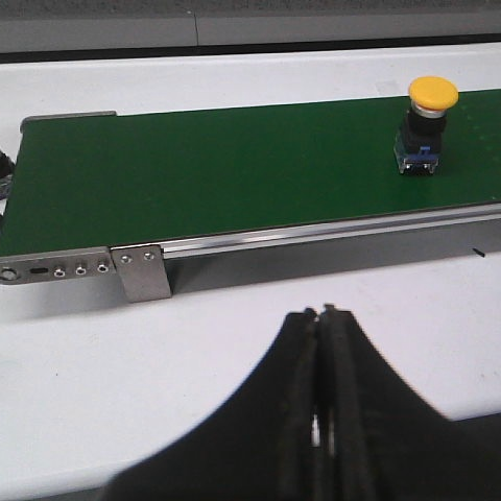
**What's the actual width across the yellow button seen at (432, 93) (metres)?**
0.036

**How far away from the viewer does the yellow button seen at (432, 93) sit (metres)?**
0.383

